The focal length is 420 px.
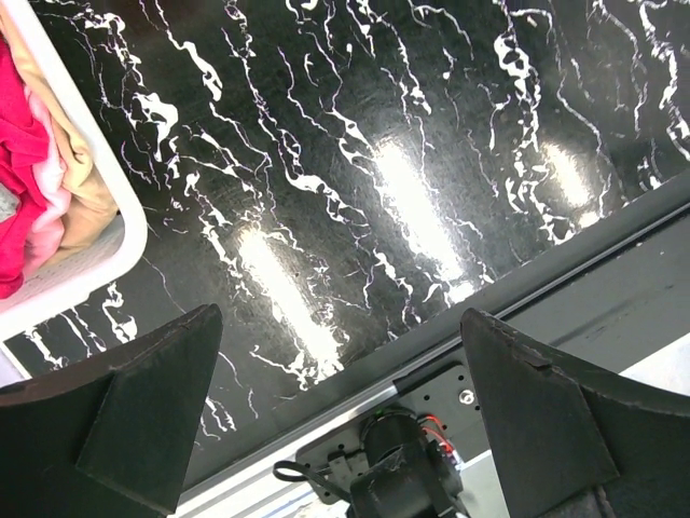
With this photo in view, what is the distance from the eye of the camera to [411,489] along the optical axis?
0.297 metres

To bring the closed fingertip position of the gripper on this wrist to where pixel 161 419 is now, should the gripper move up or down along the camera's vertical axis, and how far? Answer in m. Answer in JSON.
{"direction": "down", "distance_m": 0.019}

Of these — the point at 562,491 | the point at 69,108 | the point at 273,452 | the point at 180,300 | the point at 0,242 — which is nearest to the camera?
the point at 562,491

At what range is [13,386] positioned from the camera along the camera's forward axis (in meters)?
0.074

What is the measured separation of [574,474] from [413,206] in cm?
33.3

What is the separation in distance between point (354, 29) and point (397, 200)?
153 mm

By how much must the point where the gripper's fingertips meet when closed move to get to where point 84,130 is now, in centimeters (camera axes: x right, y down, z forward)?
(-16.1, -10.2, 10.9)

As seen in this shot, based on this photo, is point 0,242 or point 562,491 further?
point 0,242

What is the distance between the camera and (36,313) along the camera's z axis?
27.7 cm

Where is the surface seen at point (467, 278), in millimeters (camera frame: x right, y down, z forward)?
(120, 16, 416)

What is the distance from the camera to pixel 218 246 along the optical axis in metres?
0.387

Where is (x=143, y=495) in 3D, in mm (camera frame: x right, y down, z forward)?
(-46, 52, 94)

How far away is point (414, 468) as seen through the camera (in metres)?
0.306

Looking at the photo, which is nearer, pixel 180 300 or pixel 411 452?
pixel 411 452

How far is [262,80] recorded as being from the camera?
364mm

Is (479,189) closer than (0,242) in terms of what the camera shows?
No

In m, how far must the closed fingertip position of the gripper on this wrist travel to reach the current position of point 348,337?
0.272

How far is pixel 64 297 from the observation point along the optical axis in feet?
0.911

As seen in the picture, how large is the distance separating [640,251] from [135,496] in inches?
19.24

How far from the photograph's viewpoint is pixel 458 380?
1.422 feet

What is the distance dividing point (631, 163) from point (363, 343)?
31.8 cm

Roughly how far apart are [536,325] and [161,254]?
0.375 metres

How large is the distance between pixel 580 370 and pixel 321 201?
318 mm

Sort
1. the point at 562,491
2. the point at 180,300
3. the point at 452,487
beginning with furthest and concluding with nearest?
1. the point at 180,300
2. the point at 452,487
3. the point at 562,491

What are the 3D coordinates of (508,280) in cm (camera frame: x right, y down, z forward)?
(16.2, 1.7, 42.1)

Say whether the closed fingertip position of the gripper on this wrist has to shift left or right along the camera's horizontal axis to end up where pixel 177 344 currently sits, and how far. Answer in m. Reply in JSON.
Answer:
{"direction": "left", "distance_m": 0.043}

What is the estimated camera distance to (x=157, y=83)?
356 mm
